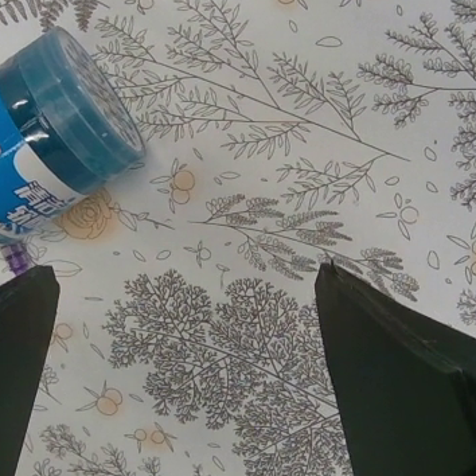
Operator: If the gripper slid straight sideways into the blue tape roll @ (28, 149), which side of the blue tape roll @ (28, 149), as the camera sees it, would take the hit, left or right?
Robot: right
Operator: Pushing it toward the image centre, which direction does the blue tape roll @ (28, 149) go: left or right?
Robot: right
